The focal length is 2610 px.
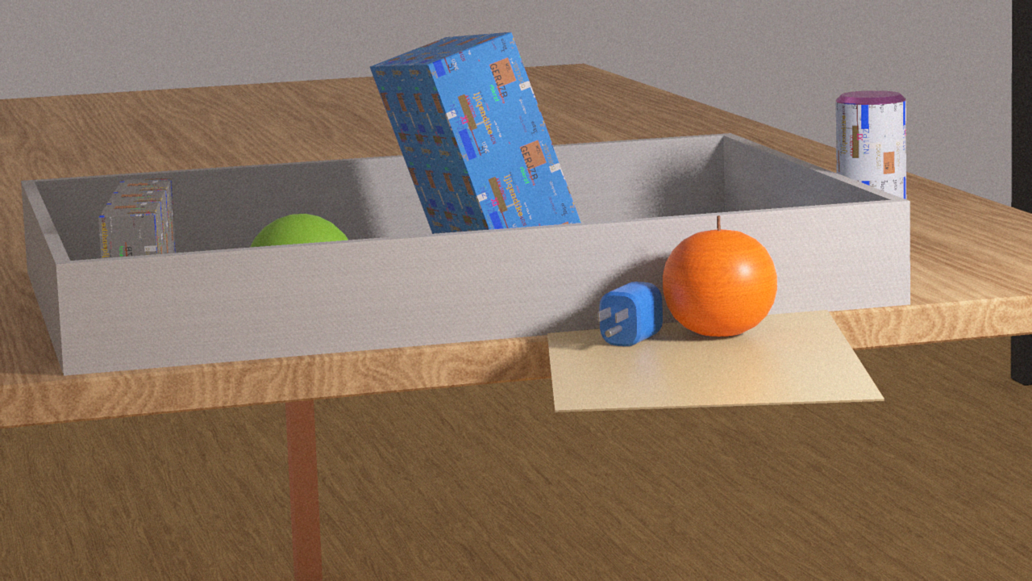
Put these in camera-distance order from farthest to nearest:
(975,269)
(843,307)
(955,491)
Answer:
(955,491) > (975,269) > (843,307)

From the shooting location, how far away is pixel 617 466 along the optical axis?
4520 millimetres

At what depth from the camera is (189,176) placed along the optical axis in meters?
2.119

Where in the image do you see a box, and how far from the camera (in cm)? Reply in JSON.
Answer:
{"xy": [474, 135], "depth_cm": 182.8}

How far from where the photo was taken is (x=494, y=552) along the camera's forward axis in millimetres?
4042

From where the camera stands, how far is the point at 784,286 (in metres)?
1.841

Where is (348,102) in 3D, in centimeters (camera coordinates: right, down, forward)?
(-20.4, -22.8, 317.5)

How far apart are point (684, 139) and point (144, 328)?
63.6 centimetres

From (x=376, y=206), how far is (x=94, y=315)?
0.471 m

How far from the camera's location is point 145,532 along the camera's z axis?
4217mm

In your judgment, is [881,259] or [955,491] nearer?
[881,259]

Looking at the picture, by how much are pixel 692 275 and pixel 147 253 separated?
15.14 inches

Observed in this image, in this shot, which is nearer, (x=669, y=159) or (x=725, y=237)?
(x=725, y=237)

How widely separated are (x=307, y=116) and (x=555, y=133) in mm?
363

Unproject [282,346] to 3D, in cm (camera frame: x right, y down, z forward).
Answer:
(-15.8, 3.8, 176.2)

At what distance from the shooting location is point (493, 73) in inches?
71.95

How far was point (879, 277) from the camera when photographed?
1.857m

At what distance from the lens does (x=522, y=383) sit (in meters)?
5.168
